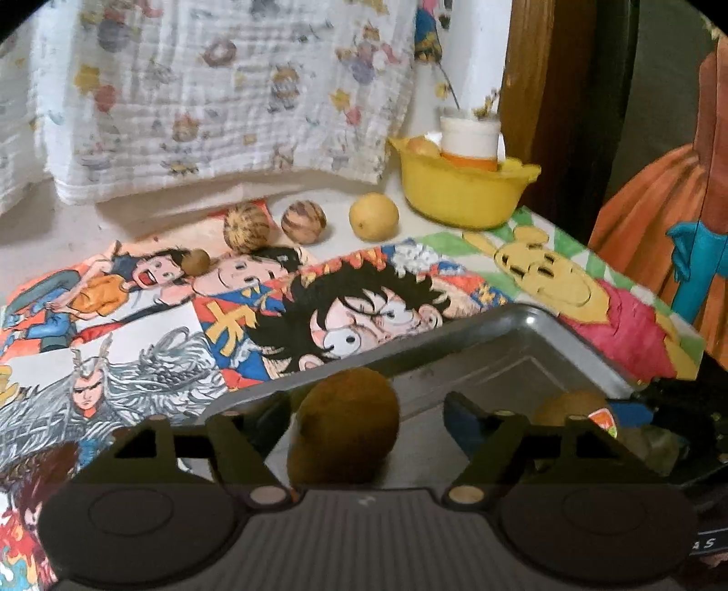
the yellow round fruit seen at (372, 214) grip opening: 57 mm
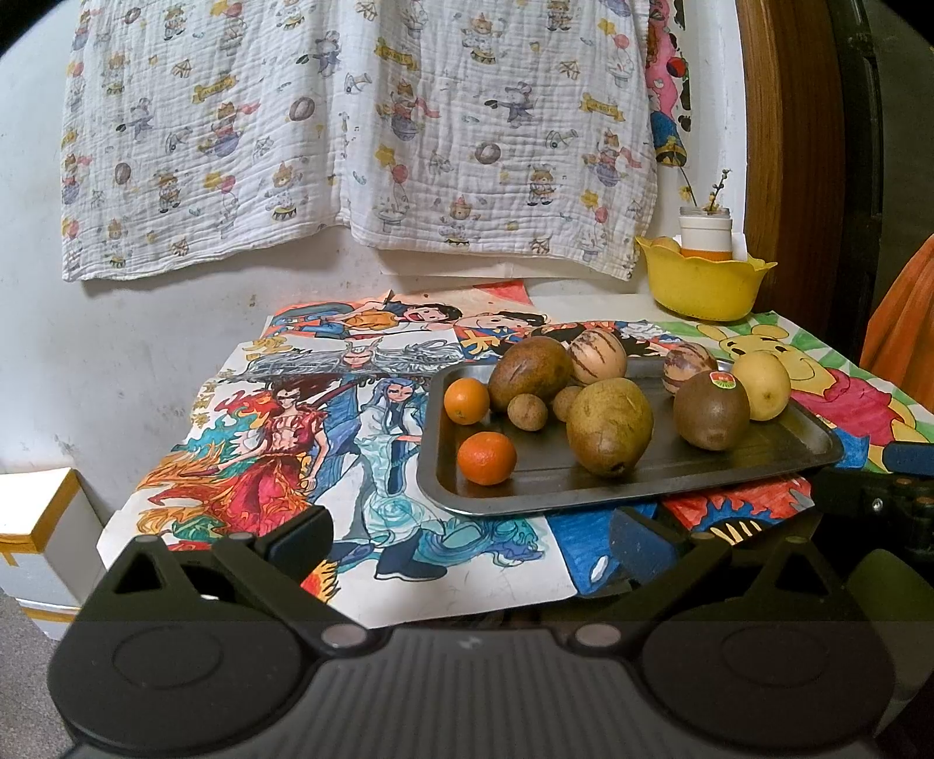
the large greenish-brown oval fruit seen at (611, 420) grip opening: 50 mm
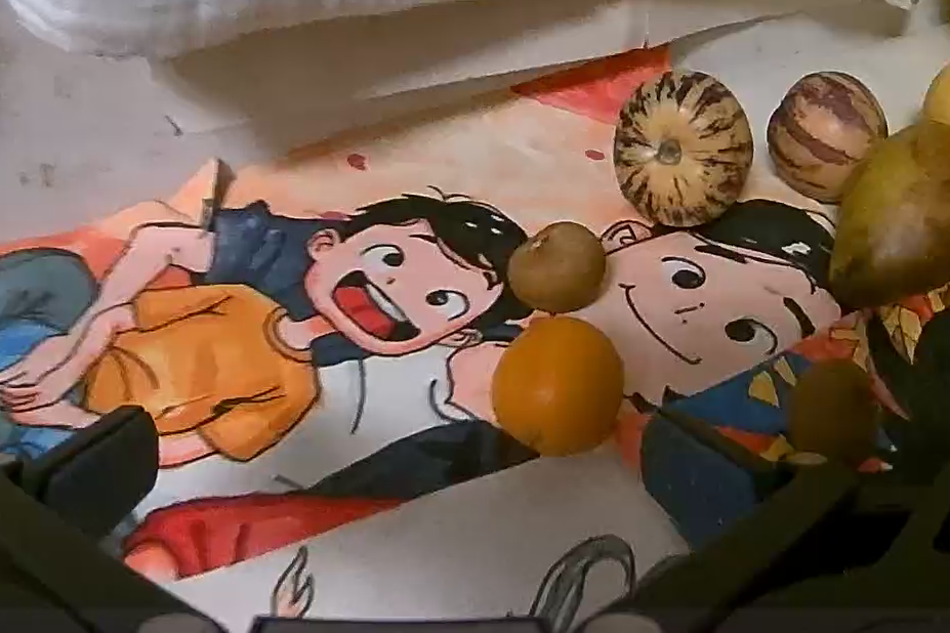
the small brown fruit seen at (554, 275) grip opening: 30 mm
